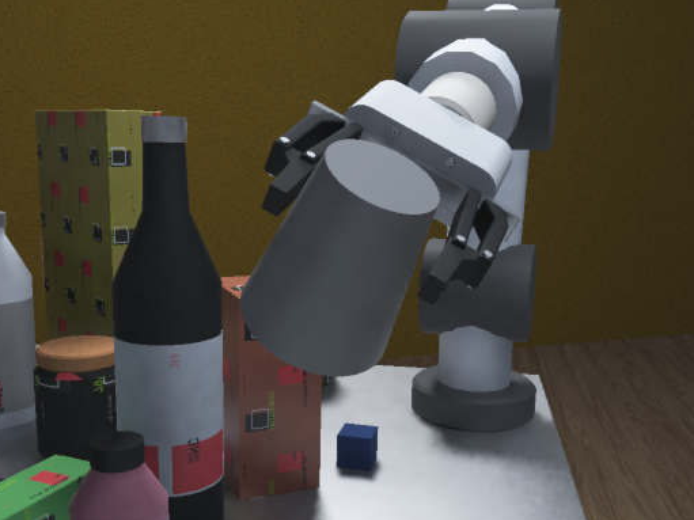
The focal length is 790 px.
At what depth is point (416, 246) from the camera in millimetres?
332

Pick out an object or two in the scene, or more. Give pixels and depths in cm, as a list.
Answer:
- bottle [171, 341]: 53.1 cm

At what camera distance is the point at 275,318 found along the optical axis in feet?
1.13

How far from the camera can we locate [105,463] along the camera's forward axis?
1.423 ft

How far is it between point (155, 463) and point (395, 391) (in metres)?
0.41

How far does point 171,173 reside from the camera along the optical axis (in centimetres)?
53.7

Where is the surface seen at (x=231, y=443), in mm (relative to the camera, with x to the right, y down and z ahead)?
(-94, 150, 642)

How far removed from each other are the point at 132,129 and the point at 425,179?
519mm

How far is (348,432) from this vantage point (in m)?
0.70

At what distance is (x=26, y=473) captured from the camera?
1.916ft

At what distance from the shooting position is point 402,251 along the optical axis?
1.071 feet

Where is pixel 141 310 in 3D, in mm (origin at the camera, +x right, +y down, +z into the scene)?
(-137, 34, 528)

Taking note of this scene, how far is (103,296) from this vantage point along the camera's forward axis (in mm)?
819

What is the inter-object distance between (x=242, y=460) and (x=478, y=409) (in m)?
0.27
